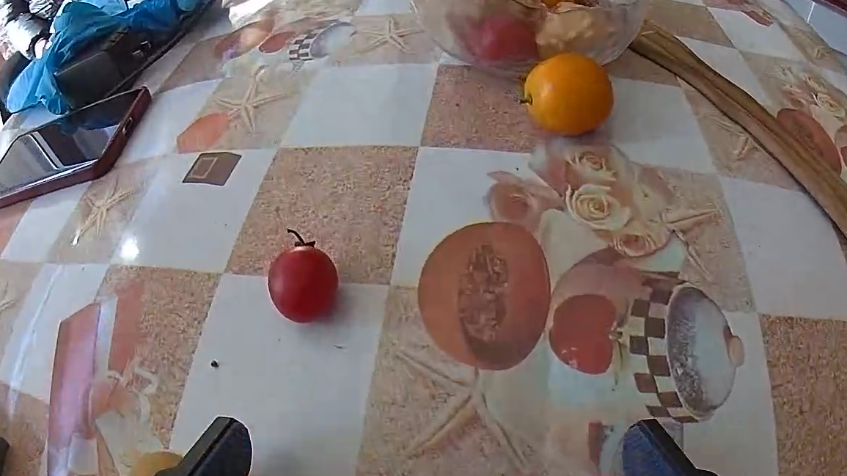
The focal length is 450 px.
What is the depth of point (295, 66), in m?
0.22
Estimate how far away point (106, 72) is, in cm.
22.3
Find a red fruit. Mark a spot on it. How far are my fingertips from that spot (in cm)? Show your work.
Where the fingertips would meet: pixel (439, 416), depth ~ 12.9 cm
Red fruit: pixel (302, 278), depth ~ 12.7 cm
Forward = object depth - fingertip depth = 12.7 - 12.9 = -0.2 cm
Right of the fingertips ~ -4.0 cm
Down from the fingertips ~ -4.0 cm
Total distance = sqrt(forward**2 + right**2 + down**2) = sqrt((-0.2)**2 + (-4.0)**2 + (-4.0)**2) = 5.7 cm
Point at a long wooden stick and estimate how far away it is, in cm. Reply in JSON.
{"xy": [754, 119], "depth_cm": 16.7}
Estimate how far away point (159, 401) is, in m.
0.13
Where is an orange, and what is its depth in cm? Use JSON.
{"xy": [567, 89], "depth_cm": 15.3}
